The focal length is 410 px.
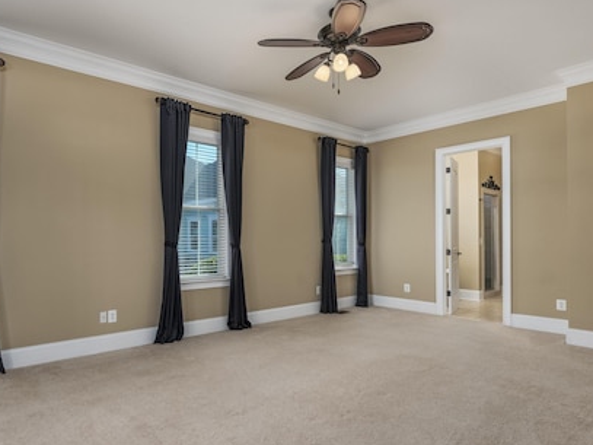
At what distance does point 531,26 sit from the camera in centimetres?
390

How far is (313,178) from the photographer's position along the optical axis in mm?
6325

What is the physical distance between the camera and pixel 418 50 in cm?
415

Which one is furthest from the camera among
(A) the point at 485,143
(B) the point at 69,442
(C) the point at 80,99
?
(A) the point at 485,143

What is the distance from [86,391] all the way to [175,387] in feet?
2.20

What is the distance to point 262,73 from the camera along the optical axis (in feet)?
14.8

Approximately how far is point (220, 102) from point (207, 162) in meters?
0.76

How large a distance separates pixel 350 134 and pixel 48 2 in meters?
4.90

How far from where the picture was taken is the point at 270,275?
18.4 feet

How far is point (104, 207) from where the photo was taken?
3.94 metres

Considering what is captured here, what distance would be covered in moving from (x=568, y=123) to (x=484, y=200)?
3580 mm

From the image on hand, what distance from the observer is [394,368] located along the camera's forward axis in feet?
12.4

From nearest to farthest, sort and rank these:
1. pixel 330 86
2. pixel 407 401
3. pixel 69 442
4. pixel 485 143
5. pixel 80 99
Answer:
pixel 69 442
pixel 407 401
pixel 80 99
pixel 330 86
pixel 485 143

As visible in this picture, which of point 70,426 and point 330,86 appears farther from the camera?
point 330,86

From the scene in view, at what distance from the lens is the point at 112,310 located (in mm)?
3950

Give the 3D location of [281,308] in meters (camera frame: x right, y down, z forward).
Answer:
(-0.24, 1.21, 5.73)

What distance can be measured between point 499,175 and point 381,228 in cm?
343

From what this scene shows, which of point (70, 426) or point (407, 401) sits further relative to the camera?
point (407, 401)

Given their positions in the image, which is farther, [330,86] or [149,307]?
[330,86]

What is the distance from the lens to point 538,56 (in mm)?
4528

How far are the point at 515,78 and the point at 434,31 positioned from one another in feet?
5.85

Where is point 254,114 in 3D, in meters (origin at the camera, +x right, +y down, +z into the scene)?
(-0.60, -1.44, 5.52)

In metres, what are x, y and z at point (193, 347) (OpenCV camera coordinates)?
(-1.10, 1.32, 4.15)
